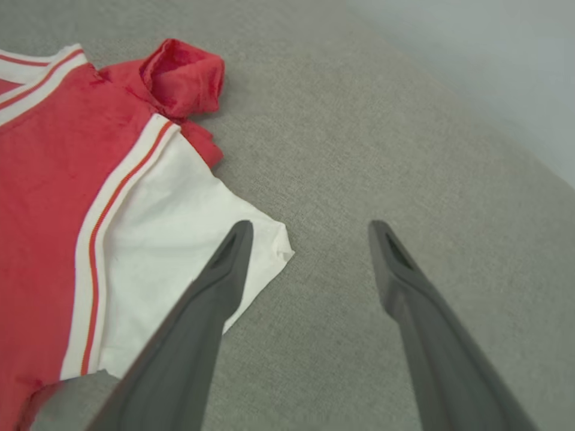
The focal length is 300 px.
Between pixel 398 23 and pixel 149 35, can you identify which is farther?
pixel 398 23

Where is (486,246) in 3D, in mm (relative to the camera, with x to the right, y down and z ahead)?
(182, 28, 252)

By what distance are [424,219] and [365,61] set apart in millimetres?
165

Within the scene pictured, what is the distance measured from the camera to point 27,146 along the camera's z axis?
186 mm

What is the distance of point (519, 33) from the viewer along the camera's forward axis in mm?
341

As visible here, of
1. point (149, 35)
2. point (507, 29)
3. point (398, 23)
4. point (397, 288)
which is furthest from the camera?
point (398, 23)

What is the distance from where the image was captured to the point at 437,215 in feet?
0.815

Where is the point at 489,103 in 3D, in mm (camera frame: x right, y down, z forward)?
(326, -182, 440)

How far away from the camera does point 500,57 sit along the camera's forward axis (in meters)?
0.378

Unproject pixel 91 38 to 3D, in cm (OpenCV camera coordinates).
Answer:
(-15.4, -14.0, 23.0)

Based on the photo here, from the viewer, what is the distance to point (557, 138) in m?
0.413

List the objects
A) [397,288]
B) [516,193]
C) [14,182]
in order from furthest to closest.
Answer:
[516,193], [14,182], [397,288]

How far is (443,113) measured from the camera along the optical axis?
0.284 meters

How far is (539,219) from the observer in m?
0.274

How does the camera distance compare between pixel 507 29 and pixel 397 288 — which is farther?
pixel 507 29

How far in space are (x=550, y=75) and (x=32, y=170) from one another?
565 millimetres

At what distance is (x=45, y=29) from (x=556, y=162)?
676mm

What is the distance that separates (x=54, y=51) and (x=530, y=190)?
0.447m

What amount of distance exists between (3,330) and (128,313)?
2.49 inches

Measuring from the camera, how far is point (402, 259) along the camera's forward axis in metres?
0.085

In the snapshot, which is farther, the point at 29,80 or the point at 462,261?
the point at 462,261

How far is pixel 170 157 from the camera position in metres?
0.188

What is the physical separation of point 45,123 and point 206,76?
10.8 cm
